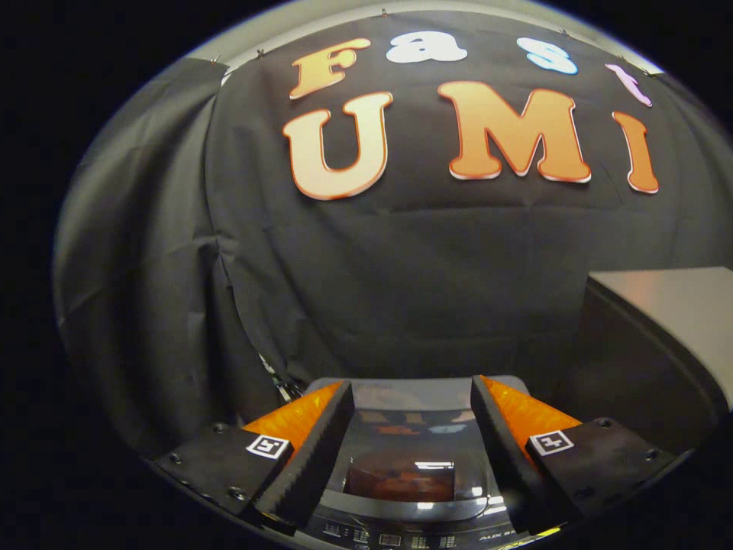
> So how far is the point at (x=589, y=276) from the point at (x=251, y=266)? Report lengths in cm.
Approximately 82 centimeters
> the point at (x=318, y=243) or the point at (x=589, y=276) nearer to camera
The point at (x=589, y=276)
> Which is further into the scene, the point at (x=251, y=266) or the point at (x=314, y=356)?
The point at (x=314, y=356)
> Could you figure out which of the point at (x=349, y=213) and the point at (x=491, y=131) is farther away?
The point at (x=349, y=213)
